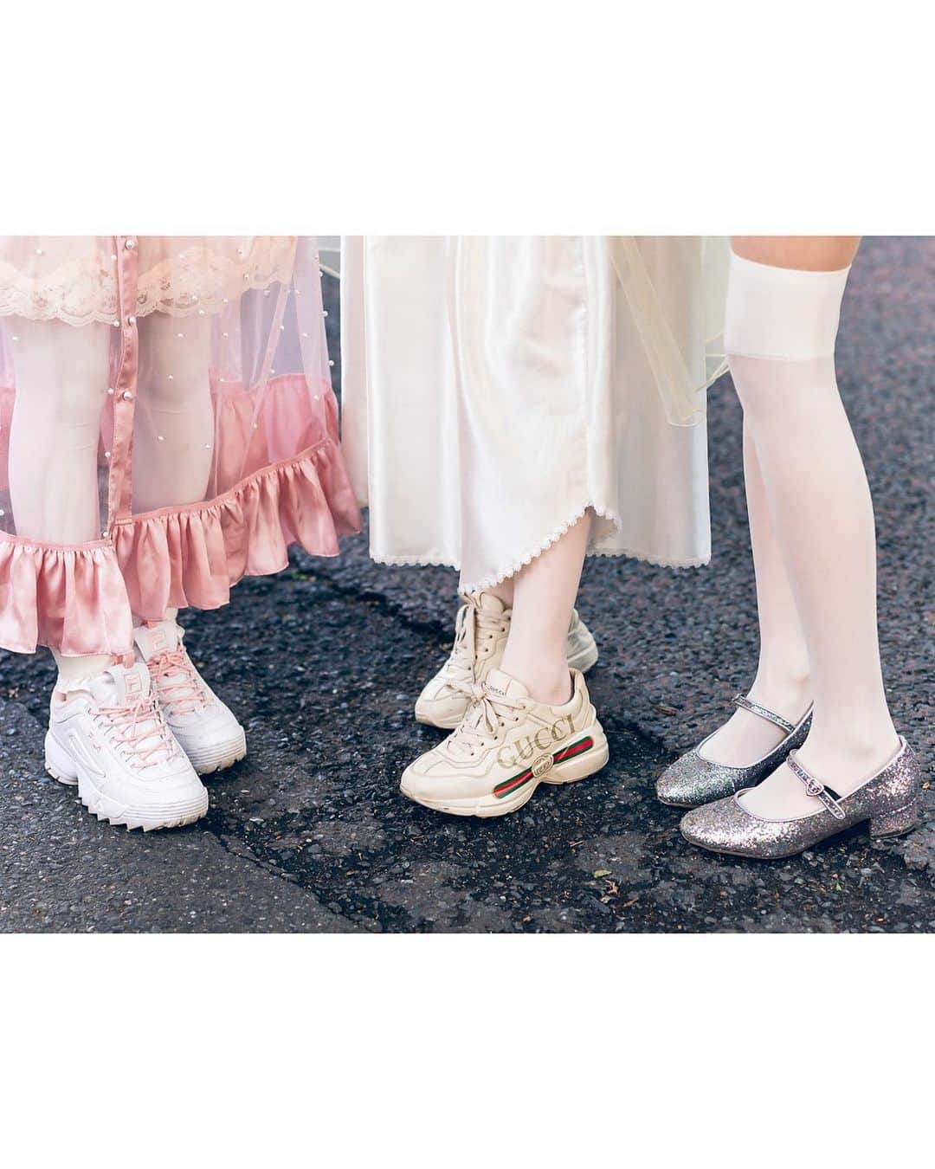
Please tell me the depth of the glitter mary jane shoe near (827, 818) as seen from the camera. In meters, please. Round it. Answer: 1.97
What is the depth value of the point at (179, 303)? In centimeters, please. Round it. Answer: 204
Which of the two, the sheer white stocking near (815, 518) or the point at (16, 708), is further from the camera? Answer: point at (16, 708)
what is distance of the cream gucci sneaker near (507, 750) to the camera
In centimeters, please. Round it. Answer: 207
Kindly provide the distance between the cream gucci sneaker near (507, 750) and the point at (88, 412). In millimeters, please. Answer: 539
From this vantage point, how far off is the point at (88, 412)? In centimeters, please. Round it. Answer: 202
